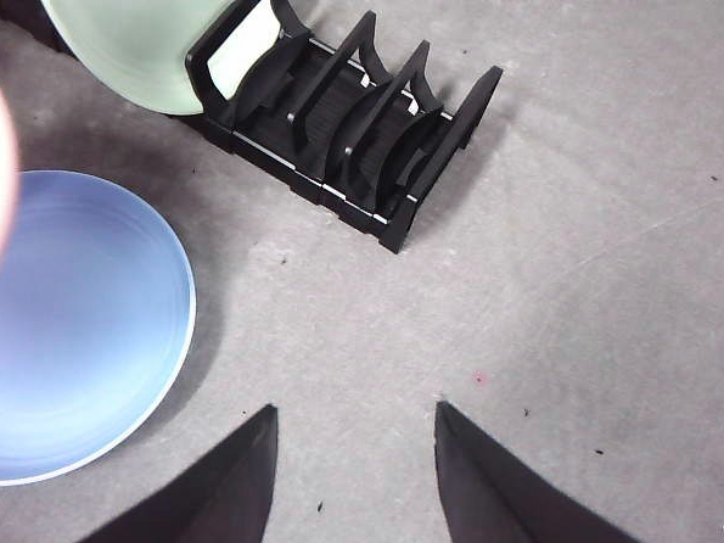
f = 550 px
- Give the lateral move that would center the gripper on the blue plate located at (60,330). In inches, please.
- 7.6 inches left
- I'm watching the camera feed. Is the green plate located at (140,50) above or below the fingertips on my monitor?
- above
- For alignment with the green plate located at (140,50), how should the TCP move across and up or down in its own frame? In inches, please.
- 5.5 inches left / 3.5 inches up
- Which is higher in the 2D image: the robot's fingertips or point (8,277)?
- point (8,277)
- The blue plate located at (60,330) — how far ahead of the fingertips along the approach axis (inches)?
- 8.7 inches
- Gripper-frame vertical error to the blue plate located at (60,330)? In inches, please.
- 3.2 inches down
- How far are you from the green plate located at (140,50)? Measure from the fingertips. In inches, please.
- 13.1 inches
